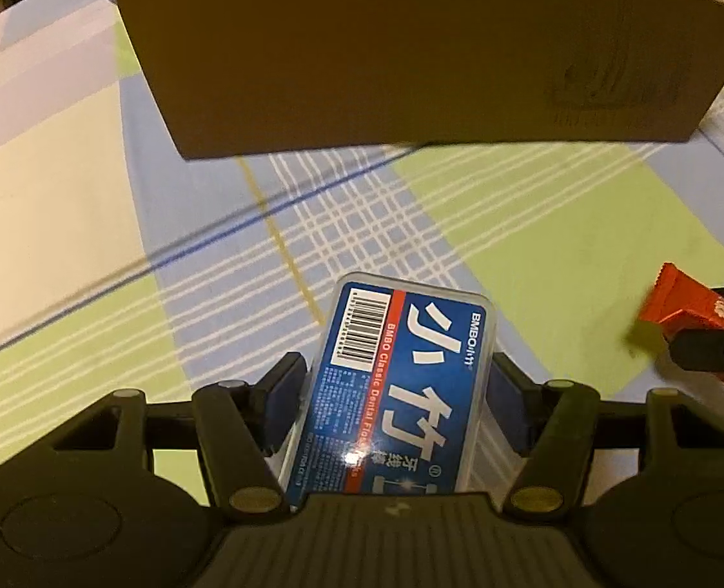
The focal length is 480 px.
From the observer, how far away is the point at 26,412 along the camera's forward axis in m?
0.20

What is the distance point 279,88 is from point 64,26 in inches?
12.72

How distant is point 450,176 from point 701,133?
0.20 meters

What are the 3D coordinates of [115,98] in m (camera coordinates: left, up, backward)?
(0.183, 0.137, -0.297)

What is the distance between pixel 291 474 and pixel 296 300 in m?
0.11

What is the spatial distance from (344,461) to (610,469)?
12.9 centimetres

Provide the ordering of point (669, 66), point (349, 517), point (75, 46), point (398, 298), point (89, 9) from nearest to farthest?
point (349, 517)
point (398, 298)
point (669, 66)
point (75, 46)
point (89, 9)

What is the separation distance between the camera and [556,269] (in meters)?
0.23

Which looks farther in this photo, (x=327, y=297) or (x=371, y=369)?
(x=327, y=297)

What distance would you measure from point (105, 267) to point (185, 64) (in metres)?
0.12

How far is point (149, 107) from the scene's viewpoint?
29.1cm

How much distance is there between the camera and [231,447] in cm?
7.9

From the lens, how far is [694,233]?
0.24 meters

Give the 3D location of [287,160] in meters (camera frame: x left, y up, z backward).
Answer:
(0.044, 0.076, -0.267)

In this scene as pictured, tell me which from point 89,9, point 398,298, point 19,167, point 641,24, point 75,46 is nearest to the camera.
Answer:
point 398,298

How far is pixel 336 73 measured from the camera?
0.22m

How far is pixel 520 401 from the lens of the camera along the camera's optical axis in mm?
111

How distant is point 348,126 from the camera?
0.25 meters

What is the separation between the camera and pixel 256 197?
0.844 feet

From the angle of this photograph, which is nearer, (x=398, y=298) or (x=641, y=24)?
(x=398, y=298)

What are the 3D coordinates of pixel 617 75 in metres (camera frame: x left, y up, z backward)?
(-0.139, 0.117, -0.216)

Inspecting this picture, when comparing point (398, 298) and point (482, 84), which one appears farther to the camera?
point (482, 84)

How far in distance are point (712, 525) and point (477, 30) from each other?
21.3 centimetres
